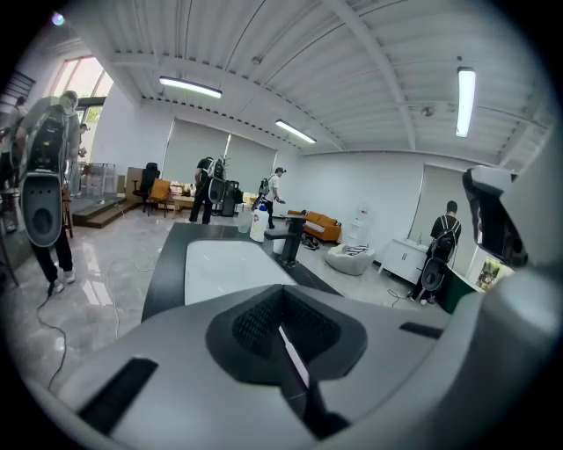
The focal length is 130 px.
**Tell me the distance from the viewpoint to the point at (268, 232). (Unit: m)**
Approximately 0.420 meters.

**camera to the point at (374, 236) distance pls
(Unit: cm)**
Approximately 280.7 centimeters.

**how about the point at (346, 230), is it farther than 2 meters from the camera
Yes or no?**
Yes.

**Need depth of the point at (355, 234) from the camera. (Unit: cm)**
Approximately 285.4 centimeters.

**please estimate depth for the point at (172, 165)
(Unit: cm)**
Approximately 299.5 centimeters.

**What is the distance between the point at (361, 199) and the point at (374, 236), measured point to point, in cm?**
Approximately 102.3 centimeters.

